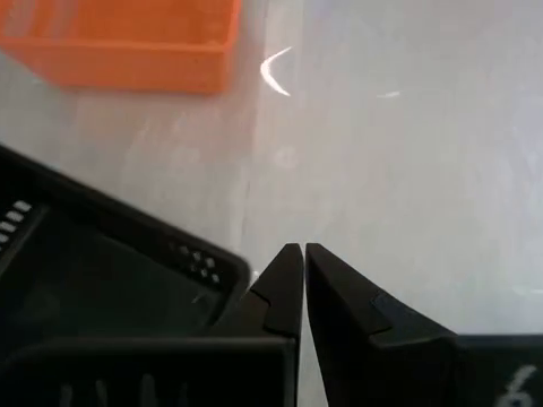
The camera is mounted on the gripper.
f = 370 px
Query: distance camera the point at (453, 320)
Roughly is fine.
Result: 191 mm.
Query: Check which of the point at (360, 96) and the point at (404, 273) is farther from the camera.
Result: The point at (360, 96).
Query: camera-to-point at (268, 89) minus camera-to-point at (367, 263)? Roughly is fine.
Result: 44 mm.
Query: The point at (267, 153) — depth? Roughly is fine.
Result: 231 mm.
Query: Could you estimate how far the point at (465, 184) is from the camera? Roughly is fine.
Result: 215 mm.
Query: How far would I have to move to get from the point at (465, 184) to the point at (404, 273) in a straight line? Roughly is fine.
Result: 66 mm.
